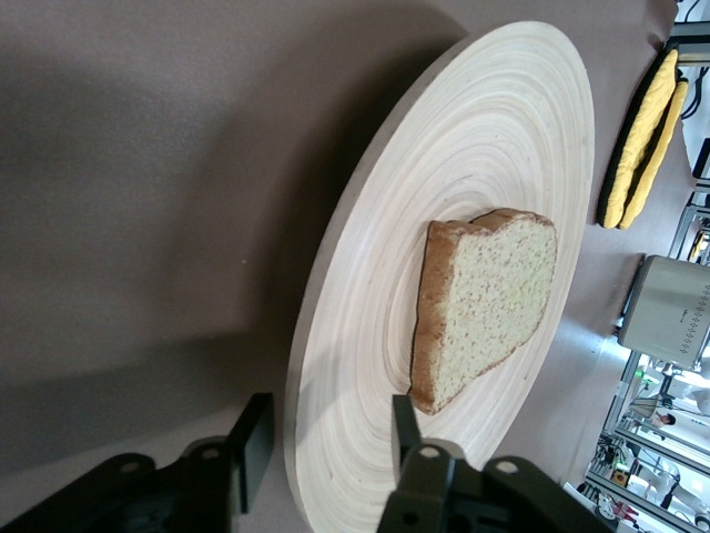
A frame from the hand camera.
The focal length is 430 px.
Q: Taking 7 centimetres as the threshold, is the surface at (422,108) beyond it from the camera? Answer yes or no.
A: Yes
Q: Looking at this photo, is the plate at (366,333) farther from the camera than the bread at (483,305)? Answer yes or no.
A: No
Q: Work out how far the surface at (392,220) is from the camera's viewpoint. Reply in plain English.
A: The surface at (392,220) sits 19 centimetres from the camera.
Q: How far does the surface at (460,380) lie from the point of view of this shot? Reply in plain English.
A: The estimated depth of the surface at (460,380) from the camera is 28 centimetres.
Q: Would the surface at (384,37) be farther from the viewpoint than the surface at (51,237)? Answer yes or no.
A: Yes
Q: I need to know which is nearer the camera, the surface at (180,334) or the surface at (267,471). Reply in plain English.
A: Between the surface at (180,334) and the surface at (267,471), the lens is nearest to the surface at (180,334).
